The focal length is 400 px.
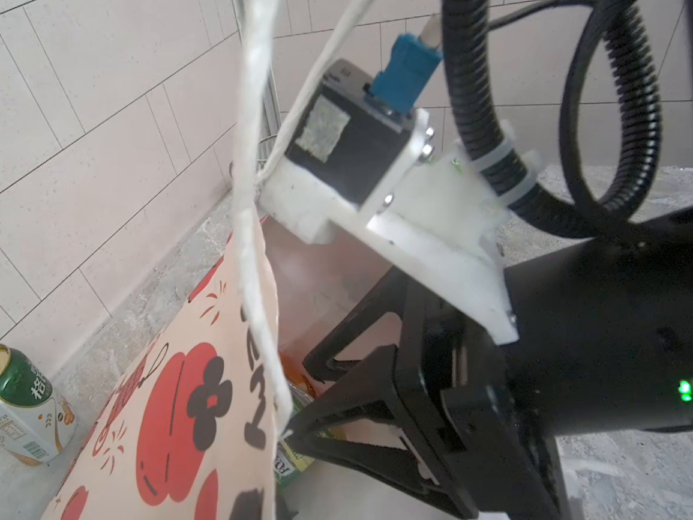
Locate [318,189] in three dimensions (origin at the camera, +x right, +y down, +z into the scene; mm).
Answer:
(-9, -19, 118)

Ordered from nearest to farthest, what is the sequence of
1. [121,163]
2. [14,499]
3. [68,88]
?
[14,499]
[68,88]
[121,163]

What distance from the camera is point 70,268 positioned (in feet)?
1.497

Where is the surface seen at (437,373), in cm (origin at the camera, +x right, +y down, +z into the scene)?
(2.8, 3.5, 13.9)

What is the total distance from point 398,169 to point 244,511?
86mm

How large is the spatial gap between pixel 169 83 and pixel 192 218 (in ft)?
0.672

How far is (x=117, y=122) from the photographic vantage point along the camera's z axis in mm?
500

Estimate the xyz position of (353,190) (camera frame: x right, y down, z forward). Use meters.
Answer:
(0.000, -0.018, 0.117)

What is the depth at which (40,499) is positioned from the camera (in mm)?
317

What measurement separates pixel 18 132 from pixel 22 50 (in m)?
0.082

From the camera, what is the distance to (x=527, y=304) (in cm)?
14.5

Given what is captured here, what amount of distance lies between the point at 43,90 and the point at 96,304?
25.9 cm

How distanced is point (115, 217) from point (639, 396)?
56.5cm

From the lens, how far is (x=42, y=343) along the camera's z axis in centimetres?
42.8

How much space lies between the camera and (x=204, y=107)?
25.80 inches

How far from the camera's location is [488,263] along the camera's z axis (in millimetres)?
131

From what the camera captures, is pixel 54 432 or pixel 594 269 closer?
pixel 594 269

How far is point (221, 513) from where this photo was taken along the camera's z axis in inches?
3.45

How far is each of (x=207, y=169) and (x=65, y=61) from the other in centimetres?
28.2

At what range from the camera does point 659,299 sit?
0.131m

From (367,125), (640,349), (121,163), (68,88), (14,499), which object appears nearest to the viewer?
(367,125)

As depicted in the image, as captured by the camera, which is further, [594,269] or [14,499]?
[14,499]

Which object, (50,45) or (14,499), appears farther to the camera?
(50,45)
